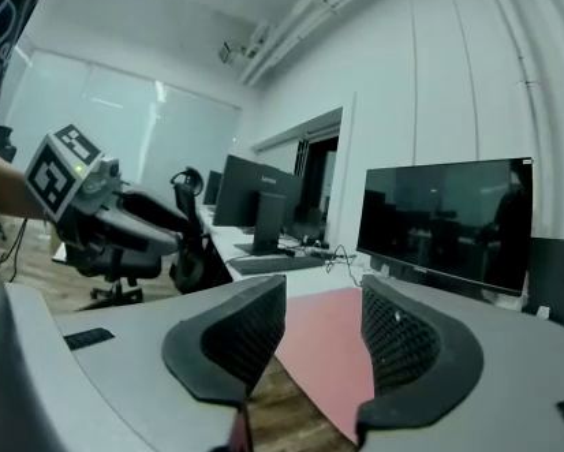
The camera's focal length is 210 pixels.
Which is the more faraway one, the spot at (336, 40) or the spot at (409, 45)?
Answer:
spot at (336, 40)
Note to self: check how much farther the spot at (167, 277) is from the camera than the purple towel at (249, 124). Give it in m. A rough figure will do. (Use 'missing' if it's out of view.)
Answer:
missing
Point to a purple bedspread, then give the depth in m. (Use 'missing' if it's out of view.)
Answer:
missing
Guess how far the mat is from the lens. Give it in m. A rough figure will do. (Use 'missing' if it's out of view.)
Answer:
0.4
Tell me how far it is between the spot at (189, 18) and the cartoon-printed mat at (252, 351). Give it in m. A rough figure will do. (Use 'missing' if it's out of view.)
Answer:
missing
